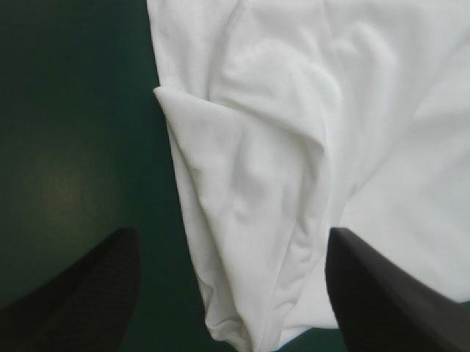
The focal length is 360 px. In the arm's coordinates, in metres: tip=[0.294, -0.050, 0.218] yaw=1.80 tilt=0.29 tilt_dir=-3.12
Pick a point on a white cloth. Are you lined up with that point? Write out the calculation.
White cloth: at (317, 114)
Where the gripper would land: (223, 189)
Gap right in the picture ≈ 0.069 m
Gap up in the picture ≈ 0.051 m
Picture right, in the arm's axes = (cos(yaw), sin(yaw)) = (cos(1.80), sin(1.80)) = (-0.227, 0.974)
Picture up, in the arm's axes = (-sin(yaw), cos(yaw)) = (-0.974, -0.227)
Move = gap right × picture right + gap up × picture up = 0.069 × (-0.227, 0.974) + 0.051 × (-0.974, -0.227) = (-0.065, 0.056) m
Goal = tip + move = (0.294, -0.050) + (-0.065, 0.056) = (0.229, 0.006) m
Distance to move = √((-0.065)² + 0.056²) = 0.086 m
Lined up (within 0.02 m)? 0.086 ≥ 0.02, so no
